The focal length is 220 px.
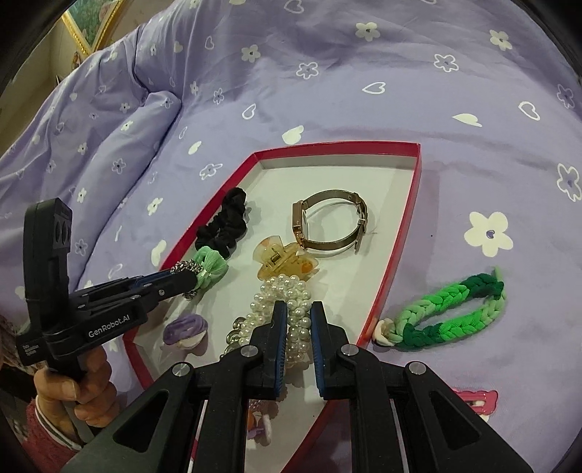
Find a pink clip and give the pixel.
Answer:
(475, 398)

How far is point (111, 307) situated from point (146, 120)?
0.652 meters

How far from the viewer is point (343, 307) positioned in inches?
5.53

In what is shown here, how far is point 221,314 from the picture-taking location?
181 mm

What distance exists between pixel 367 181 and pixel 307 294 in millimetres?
129

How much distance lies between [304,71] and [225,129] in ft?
0.634

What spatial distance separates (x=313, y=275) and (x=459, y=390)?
13.0cm

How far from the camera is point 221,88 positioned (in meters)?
0.407

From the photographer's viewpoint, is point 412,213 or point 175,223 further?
point 175,223

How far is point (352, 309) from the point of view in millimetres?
137

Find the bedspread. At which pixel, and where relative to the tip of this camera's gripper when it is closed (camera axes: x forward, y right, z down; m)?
(326,72), offset (0.172, 0.053, -0.348)

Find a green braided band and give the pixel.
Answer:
[450, 321]

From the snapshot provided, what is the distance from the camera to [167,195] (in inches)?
14.28

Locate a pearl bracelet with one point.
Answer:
(288, 291)

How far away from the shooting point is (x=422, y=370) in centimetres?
6.4

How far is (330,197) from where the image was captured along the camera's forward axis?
0.195m

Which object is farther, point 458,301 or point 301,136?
point 301,136

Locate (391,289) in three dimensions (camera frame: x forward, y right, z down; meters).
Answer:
(0.135, 0.062, 0.026)

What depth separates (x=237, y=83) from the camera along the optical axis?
380 mm

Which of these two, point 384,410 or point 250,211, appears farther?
point 250,211

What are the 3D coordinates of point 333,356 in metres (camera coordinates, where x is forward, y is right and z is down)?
(0.077, 0.014, 0.041)

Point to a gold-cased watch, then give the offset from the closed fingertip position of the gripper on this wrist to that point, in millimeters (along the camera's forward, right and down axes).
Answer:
(328, 225), offset (58, 27, -57)
